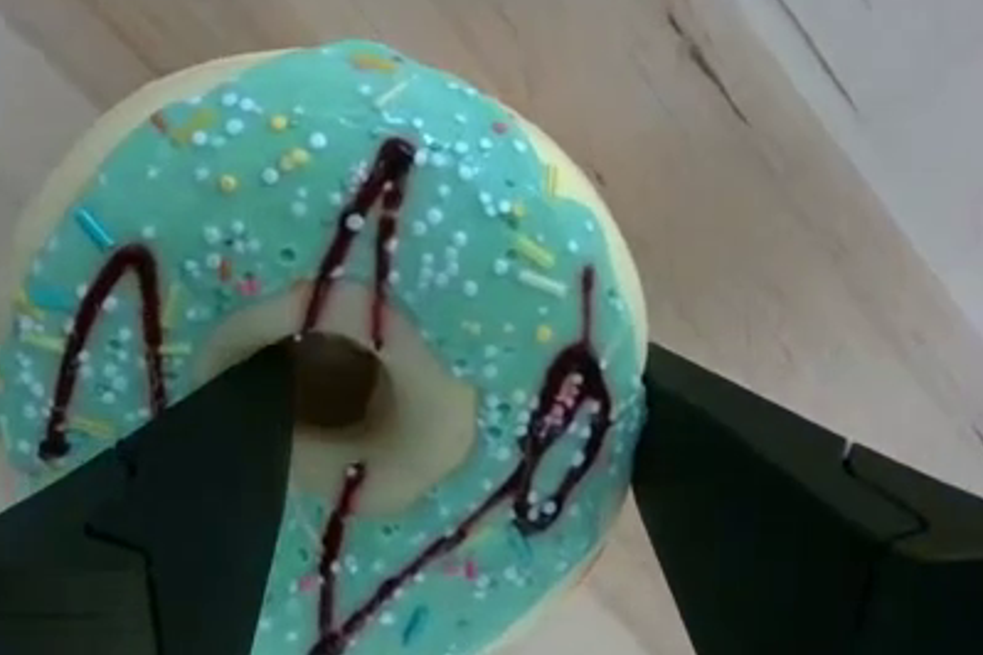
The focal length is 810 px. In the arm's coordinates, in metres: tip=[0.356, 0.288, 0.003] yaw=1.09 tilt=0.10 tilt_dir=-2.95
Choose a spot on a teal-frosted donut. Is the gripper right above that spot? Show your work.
Teal-frosted donut: at (326, 173)
Where the gripper would land: (472, 388)
Offset right in the picture ~ -0.016 m
Offset up in the picture ~ 0.032 m
Picture right, in the arm's axes = (cos(yaw), sin(yaw)) = (cos(1.09), sin(1.09)) = (0.462, 0.887)
Picture up, in the arm's axes = (-sin(yaw), cos(yaw)) = (-0.887, 0.462)
Move = offset right * picture right + offset up * picture up = -0.016 * (0.462, 0.887) + 0.032 * (-0.887, 0.462) = (-0.036, 0.001) m
Target = tip + move = (0.356, 0.288) + (-0.036, 0.001) = (0.320, 0.289) m
Length of the move = sqrt((-0.036)**2 + 0.001**2) = 0.036 m
Lined up (within 0.02 m)? 0.036 >= 0.02, so no
